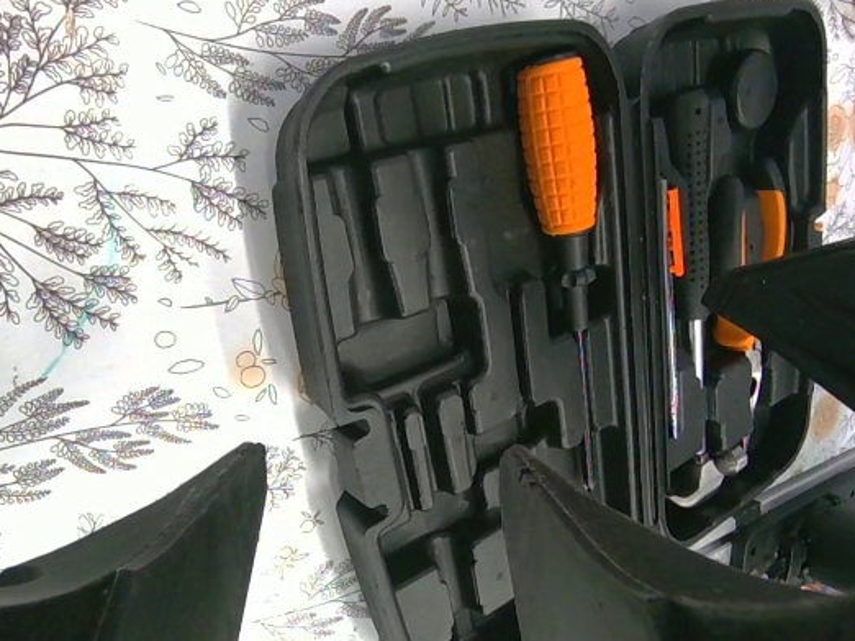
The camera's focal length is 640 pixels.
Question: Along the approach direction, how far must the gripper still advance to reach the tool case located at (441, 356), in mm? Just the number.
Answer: 82

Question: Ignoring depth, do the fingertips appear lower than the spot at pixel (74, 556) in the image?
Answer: no

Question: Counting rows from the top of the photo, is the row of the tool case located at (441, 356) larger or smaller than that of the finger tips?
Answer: smaller

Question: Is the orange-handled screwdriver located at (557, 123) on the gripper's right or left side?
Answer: right

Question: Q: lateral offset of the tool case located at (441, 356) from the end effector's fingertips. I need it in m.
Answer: 0.022 to the right

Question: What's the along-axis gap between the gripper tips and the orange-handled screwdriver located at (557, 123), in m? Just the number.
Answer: 0.134

